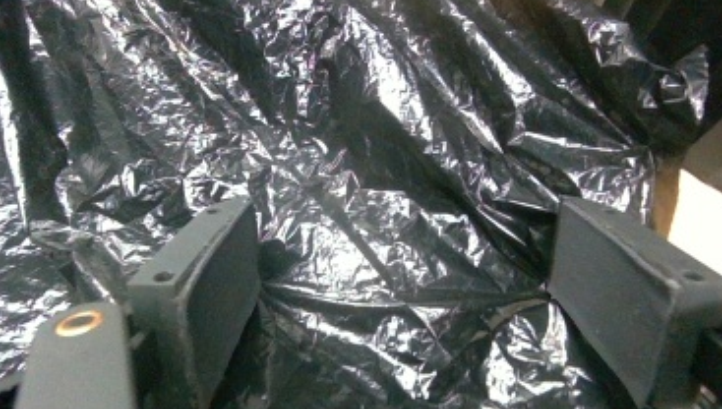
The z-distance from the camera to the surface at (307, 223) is 10.7 centimeters.
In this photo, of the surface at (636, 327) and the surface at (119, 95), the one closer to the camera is the surface at (636, 327).
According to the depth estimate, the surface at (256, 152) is 11.8 centimeters from the camera.
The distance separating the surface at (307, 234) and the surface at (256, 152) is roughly 3.0 centimeters.
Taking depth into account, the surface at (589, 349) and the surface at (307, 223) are 6.9 centimeters apart.
